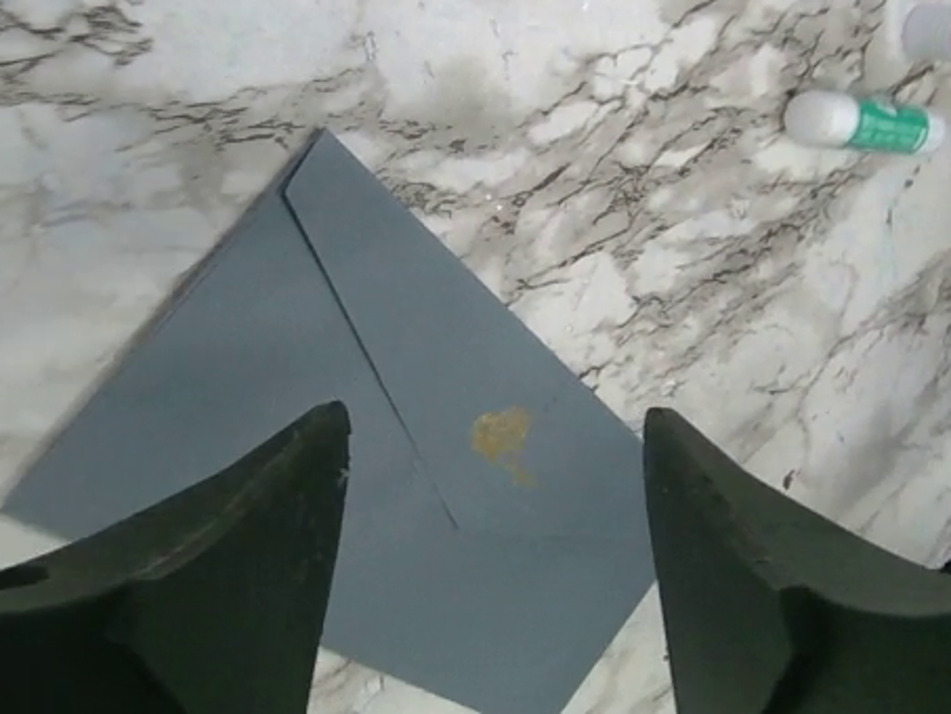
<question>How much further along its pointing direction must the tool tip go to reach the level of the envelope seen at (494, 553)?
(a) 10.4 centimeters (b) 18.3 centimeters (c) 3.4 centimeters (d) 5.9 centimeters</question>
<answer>c</answer>
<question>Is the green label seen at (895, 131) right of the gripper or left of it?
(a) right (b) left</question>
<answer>a</answer>
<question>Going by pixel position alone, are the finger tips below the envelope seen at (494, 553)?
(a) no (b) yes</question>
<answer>a</answer>
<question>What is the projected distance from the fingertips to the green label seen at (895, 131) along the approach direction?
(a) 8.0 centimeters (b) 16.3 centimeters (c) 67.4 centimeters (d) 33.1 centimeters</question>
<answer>b</answer>
